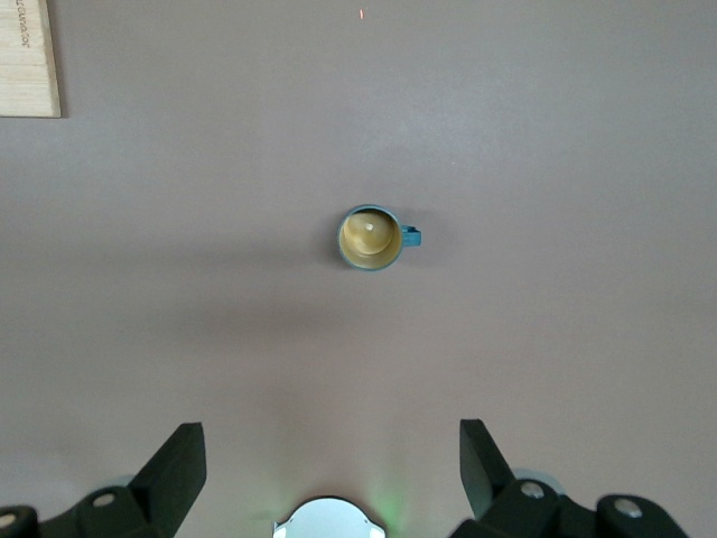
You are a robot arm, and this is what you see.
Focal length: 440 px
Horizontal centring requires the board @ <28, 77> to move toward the right.
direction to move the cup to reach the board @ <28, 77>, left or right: left
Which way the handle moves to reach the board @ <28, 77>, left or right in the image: left.
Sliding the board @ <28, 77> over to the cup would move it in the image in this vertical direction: down.
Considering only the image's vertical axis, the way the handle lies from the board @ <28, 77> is down.
